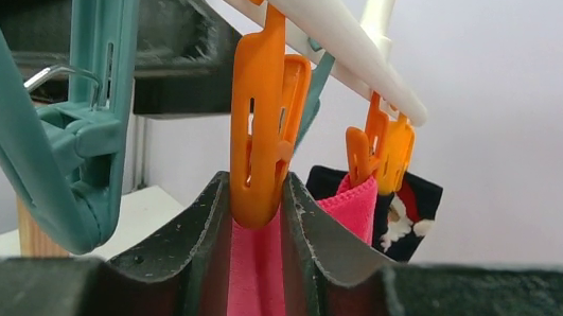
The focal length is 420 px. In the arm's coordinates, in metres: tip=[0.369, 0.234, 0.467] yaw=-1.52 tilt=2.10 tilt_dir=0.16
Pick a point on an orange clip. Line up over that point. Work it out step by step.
Orange clip: pixel (261, 135)
Going straight down, the gripper lands at: (257, 183)
Offset right in the image ≈ -0.004 m
Offset up in the image ≈ -0.022 m, after correcting for the viewing angle (in raw pixels, the point is above the landing spot)
Image right, in the arm's axes = (cos(yaw), sin(yaw)) = (cos(-1.52), sin(-1.52)) = (0.051, -0.999)
Image up, in the arm's axes = (-sin(yaw), cos(yaw)) = (0.999, 0.051)
Move = offset right × image right + offset up × image up = -0.004 × (0.051, -0.999) + (-0.022) × (0.999, 0.051) = (-0.022, 0.003) m
Target = tip + move = (0.369, 0.234) + (-0.022, 0.003) = (0.347, 0.237) m
Length of the move = √((-0.022)² + 0.003²) = 0.022 m
Already lined up (within 0.02 m)? 0.022 ≥ 0.02, so no
